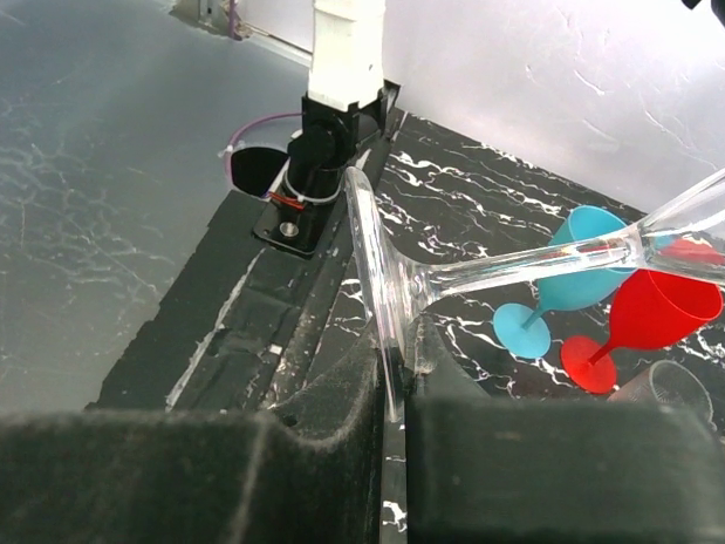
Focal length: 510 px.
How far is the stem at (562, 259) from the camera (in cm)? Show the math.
Physical size ~ 6.5 cm
Opposite edges: (428, 286), (639, 245)
Size in the image = sqrt((639 - 428)**2 + (286 - 245)**2) = 215 px
Distance from the camera = focal length * physical size / size in the image = 510 * 6.5 / 215 = 15.4 cm
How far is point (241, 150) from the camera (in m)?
0.618
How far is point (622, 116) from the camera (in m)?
0.792
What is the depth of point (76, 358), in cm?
40.2
